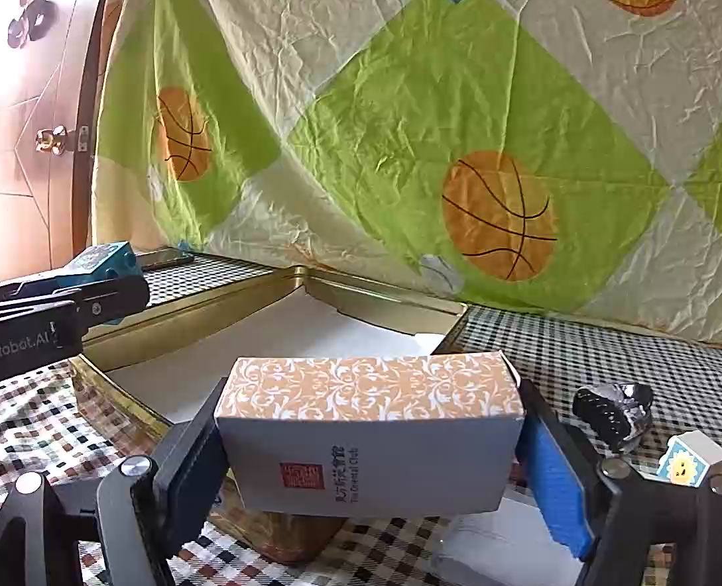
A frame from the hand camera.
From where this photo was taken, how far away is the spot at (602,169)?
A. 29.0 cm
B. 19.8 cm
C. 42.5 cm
C
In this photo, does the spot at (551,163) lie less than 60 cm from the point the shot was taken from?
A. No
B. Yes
B
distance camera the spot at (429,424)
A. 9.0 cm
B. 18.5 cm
A
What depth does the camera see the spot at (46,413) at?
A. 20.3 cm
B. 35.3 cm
A
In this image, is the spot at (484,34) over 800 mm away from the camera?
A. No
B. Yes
A
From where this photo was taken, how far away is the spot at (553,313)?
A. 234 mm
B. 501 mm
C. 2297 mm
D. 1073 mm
B
